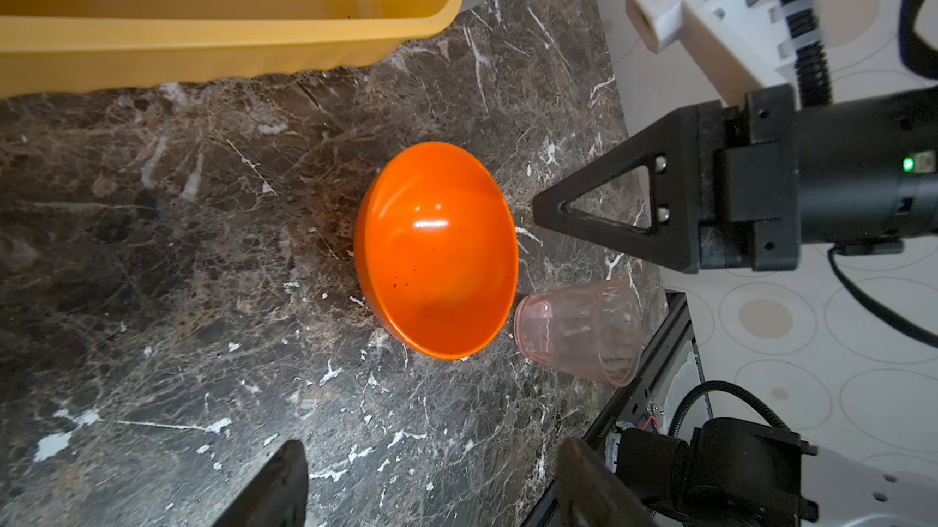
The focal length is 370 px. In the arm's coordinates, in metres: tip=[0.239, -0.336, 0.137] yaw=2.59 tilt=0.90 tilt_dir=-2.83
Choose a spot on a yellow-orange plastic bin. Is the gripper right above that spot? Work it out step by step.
Yellow-orange plastic bin: pixel (118, 6)
Spot straight below the gripper: (272, 394)
Gap right in the image: about -0.079 m
Gap up in the image: about 0.164 m
Image right, in the arm's axes = (cos(yaw), sin(yaw)) = (cos(2.59), sin(2.59)) = (-0.852, 0.524)
Image up, in the arm's axes = (-sin(yaw), cos(yaw)) = (-0.524, -0.852)
Move = gap right * image right + gap up * image up = -0.079 * (-0.852, 0.524) + 0.164 * (-0.524, -0.852) = (-0.019, -0.181) m
New position = tip + move = (0.239, -0.336) + (-0.019, -0.181) = (0.220, -0.517) m
Length of the move = sqrt((-0.019)^2 + (-0.181)^2) = 0.182 m
Lined up (within 0.02 m)? 0.182 >= 0.02, so no
